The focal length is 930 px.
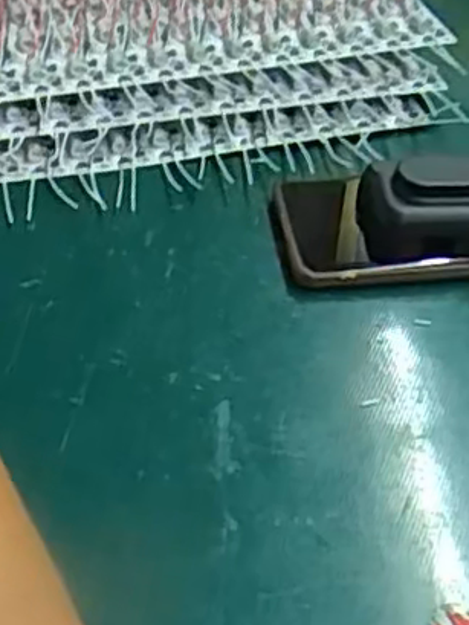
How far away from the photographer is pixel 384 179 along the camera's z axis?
0.448 m

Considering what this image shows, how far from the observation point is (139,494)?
0.349 m

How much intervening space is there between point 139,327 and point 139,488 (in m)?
0.086

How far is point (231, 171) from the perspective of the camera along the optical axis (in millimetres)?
492

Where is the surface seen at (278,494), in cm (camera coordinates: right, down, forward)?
(1.7, 6.9, 34.9)

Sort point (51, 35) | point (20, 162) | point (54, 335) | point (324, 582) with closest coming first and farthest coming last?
point (324, 582), point (54, 335), point (20, 162), point (51, 35)

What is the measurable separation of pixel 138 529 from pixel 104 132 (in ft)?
0.788

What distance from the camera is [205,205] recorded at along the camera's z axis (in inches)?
18.43

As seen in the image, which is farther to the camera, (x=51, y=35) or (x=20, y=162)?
(x=51, y=35)

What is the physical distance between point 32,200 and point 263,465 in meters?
0.202

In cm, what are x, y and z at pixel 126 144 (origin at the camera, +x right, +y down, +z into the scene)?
(-5.8, -8.9, 49.9)

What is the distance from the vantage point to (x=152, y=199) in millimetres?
477

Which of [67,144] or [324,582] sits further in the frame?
[67,144]

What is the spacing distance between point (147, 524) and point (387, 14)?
0.354m

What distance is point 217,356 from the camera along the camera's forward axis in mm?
398

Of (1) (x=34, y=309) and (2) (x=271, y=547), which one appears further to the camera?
(1) (x=34, y=309)

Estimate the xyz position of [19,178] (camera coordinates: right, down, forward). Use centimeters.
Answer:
(-11.2, -6.9, 48.3)

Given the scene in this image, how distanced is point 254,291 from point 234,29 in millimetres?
190

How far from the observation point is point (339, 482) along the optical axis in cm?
35.3

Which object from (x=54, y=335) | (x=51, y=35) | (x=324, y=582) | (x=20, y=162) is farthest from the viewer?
(x=51, y=35)

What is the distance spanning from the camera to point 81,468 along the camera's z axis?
357 millimetres

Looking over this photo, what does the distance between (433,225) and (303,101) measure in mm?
126

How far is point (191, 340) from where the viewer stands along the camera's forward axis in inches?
15.96
